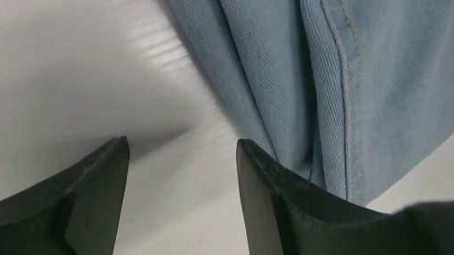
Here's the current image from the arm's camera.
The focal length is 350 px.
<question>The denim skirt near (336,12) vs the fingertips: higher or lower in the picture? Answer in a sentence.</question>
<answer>In the picture, the denim skirt near (336,12) appears higher than the fingertips.</answer>
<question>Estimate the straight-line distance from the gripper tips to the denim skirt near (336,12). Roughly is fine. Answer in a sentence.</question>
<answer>The distance from the fingertips to the denim skirt near (336,12) is 9 cm.</answer>
